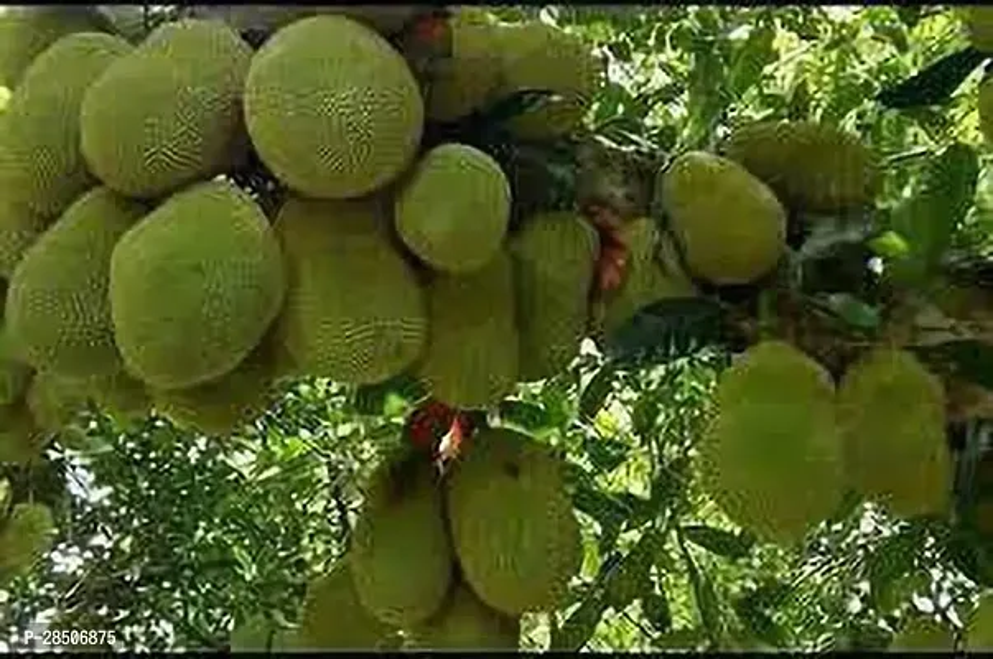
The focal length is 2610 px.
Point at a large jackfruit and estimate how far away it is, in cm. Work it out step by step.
Position in the image: (195, 285)
Opposite edges: (150, 384), (237, 190)
Size in the image = sqrt((237 - 150)^2 + (384 - 190)^2) = 213 px
Physical size: about 29.2 cm
Distance = focal length * physical size / size in the image = 2610 * 29.2 / 213 = 357.8 cm
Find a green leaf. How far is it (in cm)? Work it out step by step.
Position in the image: (718, 541)
Opposite edges: (680, 529), (750, 549)
Size in the image = sqrt((750 - 680)^2 + (549 - 529)^2) = 73 px
Physical size: about 12.8 cm
Distance = focal length * physical size / size in the image = 2610 * 12.8 / 73 = 457.6 cm
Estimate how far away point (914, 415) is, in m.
3.773
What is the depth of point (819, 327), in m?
3.917
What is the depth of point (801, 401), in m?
3.700
